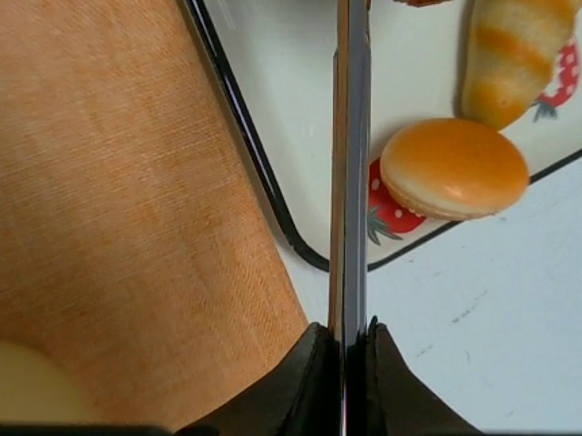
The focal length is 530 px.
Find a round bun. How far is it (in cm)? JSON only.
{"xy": [450, 169], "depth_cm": 26.2}
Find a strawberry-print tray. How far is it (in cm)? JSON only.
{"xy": [257, 0], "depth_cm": 23.8}
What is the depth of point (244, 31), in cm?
23.9
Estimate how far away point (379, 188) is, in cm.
29.5
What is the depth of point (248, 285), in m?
0.256
